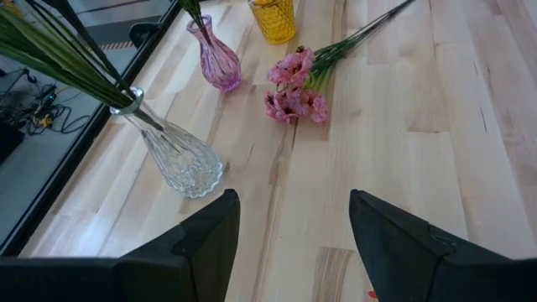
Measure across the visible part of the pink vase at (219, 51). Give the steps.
True size ≈ 4.5 cm
Endpoints: (201, 58), (229, 48)
Size in pixels = √((229 - 201)² + (58 - 48)²) = 30 px
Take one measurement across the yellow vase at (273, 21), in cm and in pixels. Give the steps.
True size ≈ 6.3 cm
Endpoints: (257, 21), (294, 21)
Size in pixels = 294 - 257 = 37 px
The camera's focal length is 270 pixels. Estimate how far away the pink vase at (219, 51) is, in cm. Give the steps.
Depth = focal length × true size / size in pixels = 270 × 4.5 / 30 = 40.5 cm
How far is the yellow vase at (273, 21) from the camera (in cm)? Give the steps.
Depth = focal length × true size / size in pixels = 270 × 6.3 / 37 = 46.0 cm
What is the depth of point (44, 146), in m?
2.02
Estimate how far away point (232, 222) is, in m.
0.09
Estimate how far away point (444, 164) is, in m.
0.28
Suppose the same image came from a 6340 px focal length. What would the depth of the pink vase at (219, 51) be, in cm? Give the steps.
Depth = focal length × true size / size in pixels = 6340 × 4.5 / 30 = 951.0 cm
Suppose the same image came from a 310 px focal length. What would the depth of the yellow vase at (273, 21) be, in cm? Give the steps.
Depth = focal length × true size / size in pixels = 310 × 6.3 / 37 = 52.8 cm
